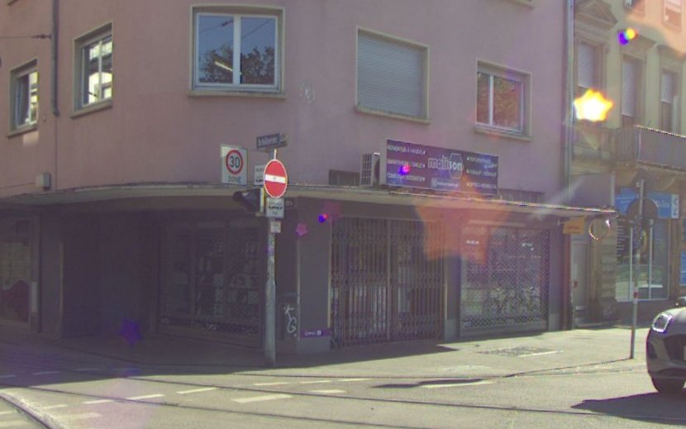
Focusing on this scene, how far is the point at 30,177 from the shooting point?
60.2ft

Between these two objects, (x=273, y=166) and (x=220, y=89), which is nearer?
(x=273, y=166)

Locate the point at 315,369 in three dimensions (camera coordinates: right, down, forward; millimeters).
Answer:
(-420, 2172, 11859)

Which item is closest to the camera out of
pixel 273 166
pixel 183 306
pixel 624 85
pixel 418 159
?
pixel 273 166

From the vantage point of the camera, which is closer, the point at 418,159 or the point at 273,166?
the point at 273,166

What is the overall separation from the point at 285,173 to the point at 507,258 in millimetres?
6984

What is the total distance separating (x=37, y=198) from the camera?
57.6 feet

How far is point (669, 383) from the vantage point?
10895 millimetres

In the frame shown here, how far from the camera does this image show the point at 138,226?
1823 cm

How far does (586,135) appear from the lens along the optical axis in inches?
888

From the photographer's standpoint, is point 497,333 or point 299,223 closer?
point 299,223

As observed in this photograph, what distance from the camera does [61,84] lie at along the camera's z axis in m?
17.1

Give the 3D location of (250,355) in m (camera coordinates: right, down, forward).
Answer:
(-1.57, 2.26, 13.59)

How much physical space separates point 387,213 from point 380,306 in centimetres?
189

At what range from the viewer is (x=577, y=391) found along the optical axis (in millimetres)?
9967

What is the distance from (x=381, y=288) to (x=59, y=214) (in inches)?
278

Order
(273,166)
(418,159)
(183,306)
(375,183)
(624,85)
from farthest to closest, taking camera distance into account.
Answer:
(624,85), (183,306), (418,159), (375,183), (273,166)

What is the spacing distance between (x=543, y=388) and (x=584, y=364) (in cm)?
362

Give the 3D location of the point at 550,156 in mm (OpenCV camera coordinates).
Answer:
(5026, -1337, 21296)

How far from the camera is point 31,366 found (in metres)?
10.9

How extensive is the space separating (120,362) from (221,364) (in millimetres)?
1544

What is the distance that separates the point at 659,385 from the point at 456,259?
8458 mm

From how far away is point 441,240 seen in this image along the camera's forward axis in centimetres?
1841
